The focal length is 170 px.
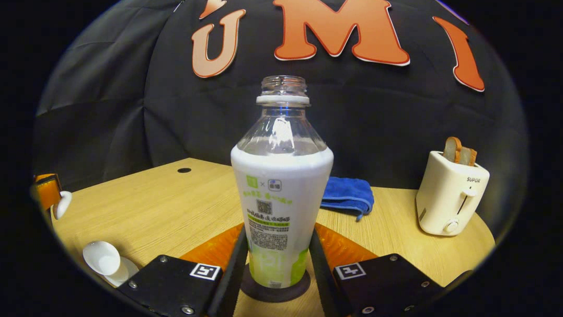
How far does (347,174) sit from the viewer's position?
16.47 inches

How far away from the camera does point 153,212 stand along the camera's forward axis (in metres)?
0.263

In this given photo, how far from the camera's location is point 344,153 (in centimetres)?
40.3

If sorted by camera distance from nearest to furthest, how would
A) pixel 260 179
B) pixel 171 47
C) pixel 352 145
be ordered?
pixel 260 179 → pixel 352 145 → pixel 171 47

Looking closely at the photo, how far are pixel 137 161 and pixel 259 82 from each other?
80.6 cm

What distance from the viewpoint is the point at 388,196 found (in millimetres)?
365

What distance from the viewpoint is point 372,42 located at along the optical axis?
26.2cm

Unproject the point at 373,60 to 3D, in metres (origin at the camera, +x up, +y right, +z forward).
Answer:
(0.253, 0.217, 0.284)

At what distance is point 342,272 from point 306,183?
59 mm

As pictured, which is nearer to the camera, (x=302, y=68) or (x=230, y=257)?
(x=230, y=257)

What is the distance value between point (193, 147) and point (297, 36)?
1.890ft

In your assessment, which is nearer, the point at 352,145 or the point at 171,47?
the point at 352,145

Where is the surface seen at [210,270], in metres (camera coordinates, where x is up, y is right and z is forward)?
(-0.069, -0.037, 0.065)

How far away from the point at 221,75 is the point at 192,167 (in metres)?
0.376

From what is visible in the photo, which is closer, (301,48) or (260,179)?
(260,179)

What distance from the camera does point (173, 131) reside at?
2.039 feet

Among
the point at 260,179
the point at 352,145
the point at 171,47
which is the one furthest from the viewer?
the point at 171,47

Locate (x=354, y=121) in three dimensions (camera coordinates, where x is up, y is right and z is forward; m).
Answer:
(0.098, 0.173, 0.363)

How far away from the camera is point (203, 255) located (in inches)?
3.37

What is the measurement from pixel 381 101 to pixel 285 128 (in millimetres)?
350

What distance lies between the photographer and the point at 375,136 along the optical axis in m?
0.354

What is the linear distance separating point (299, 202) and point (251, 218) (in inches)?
1.31

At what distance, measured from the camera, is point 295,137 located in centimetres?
8.7
